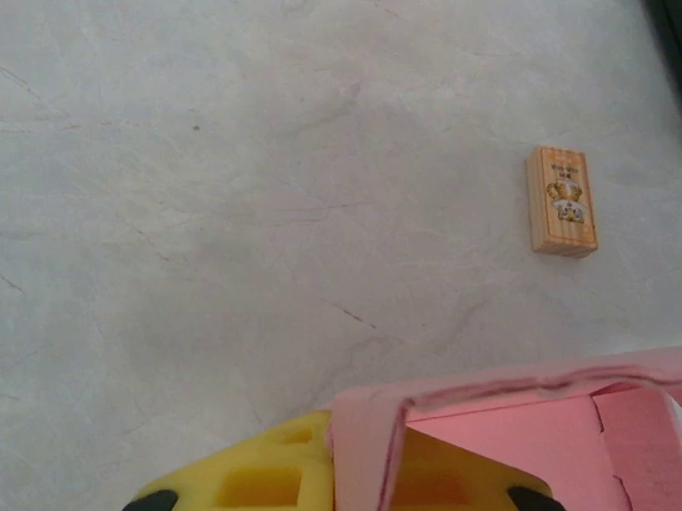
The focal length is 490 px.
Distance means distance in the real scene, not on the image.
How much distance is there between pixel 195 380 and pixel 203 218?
7.7 cm

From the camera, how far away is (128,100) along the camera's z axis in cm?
25.9

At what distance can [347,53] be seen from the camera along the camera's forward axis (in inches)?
11.66

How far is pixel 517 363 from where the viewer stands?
0.236 metres

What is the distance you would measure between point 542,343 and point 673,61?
234mm

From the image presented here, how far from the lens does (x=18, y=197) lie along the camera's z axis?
228 millimetres

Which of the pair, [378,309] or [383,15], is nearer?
[378,309]

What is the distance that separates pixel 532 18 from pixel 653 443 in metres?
0.274

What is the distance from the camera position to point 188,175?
9.72 inches

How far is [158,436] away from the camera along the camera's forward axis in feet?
0.652

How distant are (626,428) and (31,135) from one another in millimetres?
317

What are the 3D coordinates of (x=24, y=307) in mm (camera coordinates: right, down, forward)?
(-137, 23, 210)

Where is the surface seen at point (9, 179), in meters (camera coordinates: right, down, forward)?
(-0.159, -0.036, 0.231)

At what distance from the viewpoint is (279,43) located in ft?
0.954

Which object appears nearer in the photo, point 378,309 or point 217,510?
point 217,510

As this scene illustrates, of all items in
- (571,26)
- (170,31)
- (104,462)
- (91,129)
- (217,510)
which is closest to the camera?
(217,510)

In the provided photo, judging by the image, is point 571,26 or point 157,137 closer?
point 157,137

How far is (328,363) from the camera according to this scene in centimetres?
22.2

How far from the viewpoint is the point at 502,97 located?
30.3 cm

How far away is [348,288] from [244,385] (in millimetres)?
66

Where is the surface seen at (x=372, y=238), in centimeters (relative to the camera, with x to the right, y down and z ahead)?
(1.6, -0.9, 25.0)

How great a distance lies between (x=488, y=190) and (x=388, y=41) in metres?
0.115

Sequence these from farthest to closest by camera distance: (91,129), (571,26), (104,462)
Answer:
(571,26) → (91,129) → (104,462)
